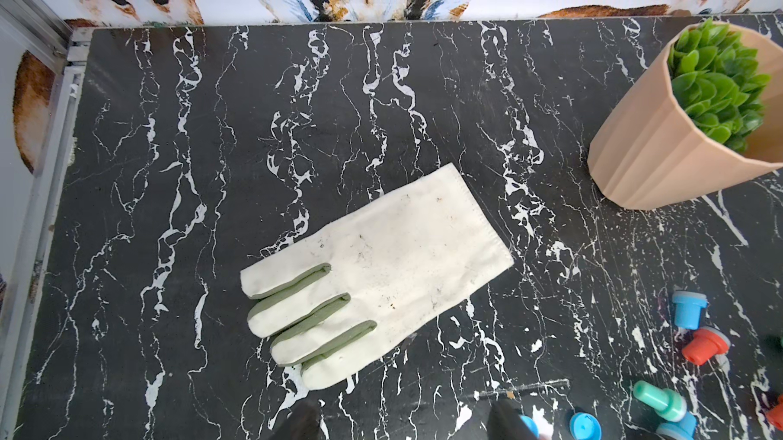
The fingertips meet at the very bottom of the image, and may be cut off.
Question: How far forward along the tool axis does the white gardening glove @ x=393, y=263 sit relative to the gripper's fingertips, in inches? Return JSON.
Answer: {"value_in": 7.8}

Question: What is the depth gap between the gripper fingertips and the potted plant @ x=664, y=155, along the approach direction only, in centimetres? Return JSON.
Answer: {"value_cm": 20.1}

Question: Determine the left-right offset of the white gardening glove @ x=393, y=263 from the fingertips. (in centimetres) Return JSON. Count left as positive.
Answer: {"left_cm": 1.3}

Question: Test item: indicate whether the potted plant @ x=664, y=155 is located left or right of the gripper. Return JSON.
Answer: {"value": "right"}

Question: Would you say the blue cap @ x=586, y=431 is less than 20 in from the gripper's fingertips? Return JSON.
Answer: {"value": true}

